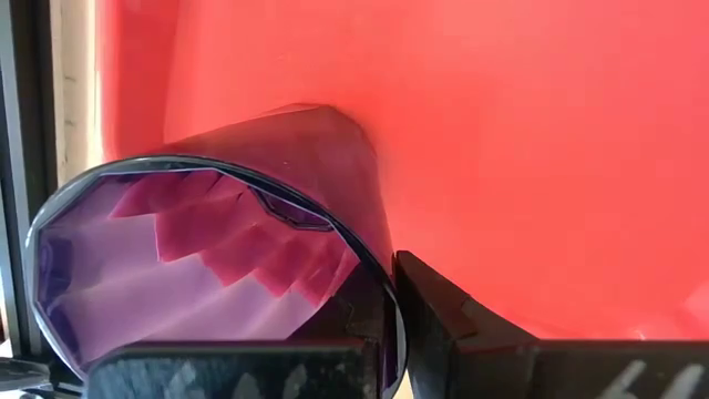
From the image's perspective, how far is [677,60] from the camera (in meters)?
0.167

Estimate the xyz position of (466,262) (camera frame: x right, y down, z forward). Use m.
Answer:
(0.066, 0.035, 0.218)

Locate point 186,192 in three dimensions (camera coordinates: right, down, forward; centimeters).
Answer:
(-6.0, -0.4, 12.5)

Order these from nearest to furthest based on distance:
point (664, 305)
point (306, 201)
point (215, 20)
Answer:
point (306, 201) → point (215, 20) → point (664, 305)

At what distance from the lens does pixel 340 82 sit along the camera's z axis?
185 millimetres

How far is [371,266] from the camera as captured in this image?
0.277 feet

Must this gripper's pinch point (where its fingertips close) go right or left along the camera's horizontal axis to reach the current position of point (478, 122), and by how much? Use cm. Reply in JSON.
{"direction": "right", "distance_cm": 5.3}

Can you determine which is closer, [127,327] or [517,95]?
[127,327]

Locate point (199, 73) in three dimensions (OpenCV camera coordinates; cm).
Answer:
(-8.1, -6.7, 18.3)

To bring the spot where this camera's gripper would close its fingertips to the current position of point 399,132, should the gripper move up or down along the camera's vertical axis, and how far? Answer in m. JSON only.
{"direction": "up", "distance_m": 0.058}

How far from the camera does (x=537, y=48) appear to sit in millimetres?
172

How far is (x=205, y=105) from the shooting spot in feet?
0.624

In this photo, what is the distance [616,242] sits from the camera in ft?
0.670

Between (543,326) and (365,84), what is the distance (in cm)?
18.9

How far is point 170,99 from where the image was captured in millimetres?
188

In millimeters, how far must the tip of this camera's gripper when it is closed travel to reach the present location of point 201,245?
70

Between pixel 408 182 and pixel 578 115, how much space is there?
0.305ft

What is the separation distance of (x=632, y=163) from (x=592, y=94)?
4.4 centimetres

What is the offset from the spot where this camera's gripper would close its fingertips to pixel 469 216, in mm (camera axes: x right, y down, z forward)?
(54, -12, 98)

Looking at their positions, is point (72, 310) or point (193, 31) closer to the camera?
point (72, 310)

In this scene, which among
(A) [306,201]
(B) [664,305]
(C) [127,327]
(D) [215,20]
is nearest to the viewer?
(A) [306,201]

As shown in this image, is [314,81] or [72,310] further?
[314,81]

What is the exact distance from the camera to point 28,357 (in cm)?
27.3

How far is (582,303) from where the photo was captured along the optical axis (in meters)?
0.222

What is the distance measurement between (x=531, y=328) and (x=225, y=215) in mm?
204

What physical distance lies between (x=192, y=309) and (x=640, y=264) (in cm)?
23.8
